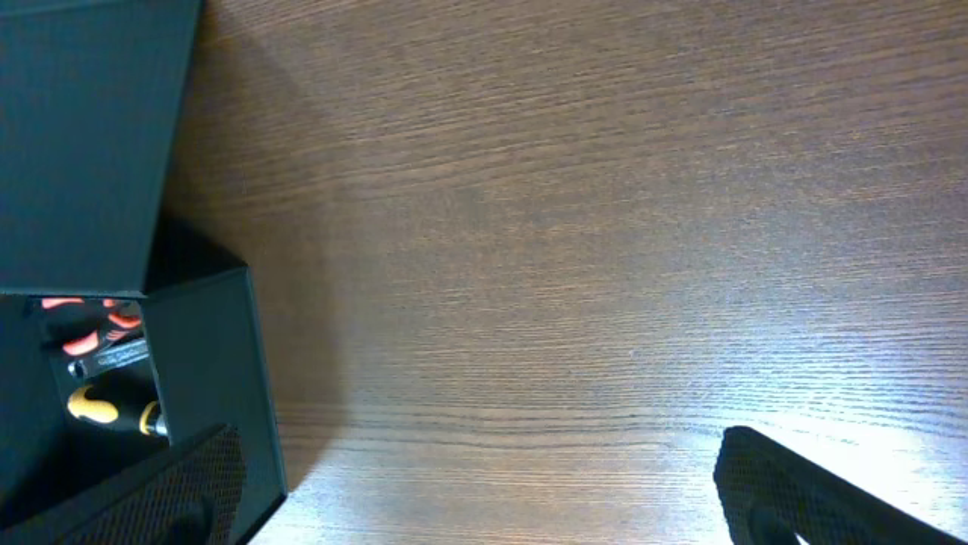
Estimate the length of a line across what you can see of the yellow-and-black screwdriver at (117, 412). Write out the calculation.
Real size: about 2.6 cm
Endpoints: (114, 428), (123, 392)
Size in the image = sqrt((123 - 114)^2 + (428 - 392)^2) = 37 px
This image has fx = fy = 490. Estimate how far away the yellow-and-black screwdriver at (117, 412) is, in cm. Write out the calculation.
Distance = focal length * real size / size in the image = 490 * 2.6 / 37 = 34.4 cm
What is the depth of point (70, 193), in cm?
26.8
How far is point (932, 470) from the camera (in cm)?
25.9
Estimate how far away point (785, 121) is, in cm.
23.6
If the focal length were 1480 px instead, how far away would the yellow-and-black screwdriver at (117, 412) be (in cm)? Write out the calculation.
Distance = focal length * real size / size in the image = 1480 * 2.6 / 37 = 104.0 cm
